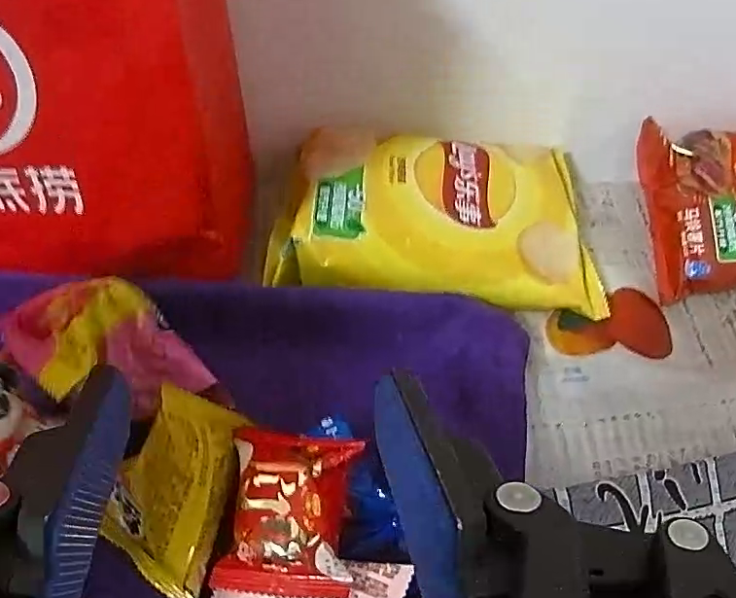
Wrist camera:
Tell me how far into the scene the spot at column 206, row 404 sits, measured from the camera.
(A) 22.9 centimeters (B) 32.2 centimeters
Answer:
(A) 22.9 centimeters
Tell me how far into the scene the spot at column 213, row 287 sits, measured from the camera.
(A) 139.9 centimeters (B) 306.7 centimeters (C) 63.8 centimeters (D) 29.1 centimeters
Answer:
(D) 29.1 centimeters
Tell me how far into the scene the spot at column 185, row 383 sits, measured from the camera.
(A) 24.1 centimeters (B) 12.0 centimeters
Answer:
(A) 24.1 centimeters
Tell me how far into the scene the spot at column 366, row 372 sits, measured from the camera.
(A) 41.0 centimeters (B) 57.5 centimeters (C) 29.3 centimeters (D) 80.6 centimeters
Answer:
(C) 29.3 centimeters
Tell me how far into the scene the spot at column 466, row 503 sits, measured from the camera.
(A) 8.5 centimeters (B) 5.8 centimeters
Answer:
(A) 8.5 centimeters
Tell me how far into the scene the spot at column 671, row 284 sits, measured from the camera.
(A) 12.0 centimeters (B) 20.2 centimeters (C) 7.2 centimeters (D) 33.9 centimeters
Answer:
(D) 33.9 centimeters
